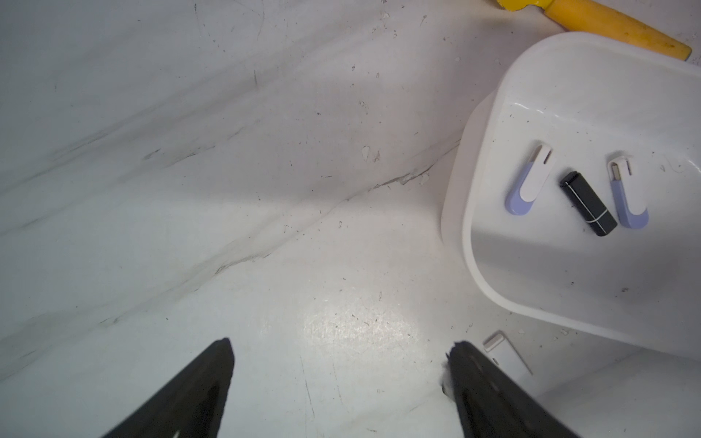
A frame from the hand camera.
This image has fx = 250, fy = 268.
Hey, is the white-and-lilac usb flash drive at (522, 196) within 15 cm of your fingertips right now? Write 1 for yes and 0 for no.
0

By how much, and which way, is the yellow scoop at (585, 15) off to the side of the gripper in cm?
Right by 19.0 cm.

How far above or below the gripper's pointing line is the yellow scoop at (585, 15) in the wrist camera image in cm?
Up by 13.3 cm.

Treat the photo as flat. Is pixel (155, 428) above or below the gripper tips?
Below.

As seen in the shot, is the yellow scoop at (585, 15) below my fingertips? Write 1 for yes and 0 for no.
0.

